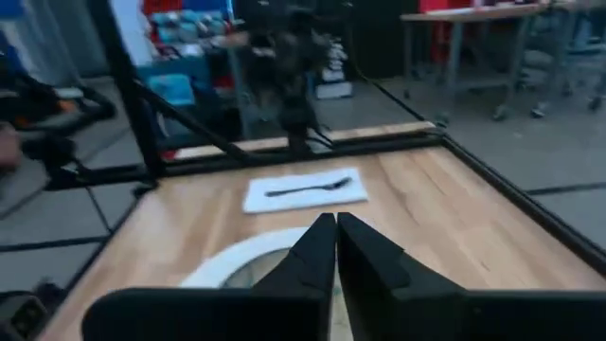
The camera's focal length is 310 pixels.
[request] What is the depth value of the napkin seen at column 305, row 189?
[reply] 64cm.
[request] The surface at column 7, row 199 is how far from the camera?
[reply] 246cm.
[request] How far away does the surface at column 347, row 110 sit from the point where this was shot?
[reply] 362cm.
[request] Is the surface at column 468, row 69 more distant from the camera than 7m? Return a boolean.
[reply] False
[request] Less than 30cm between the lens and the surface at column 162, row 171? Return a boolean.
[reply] False
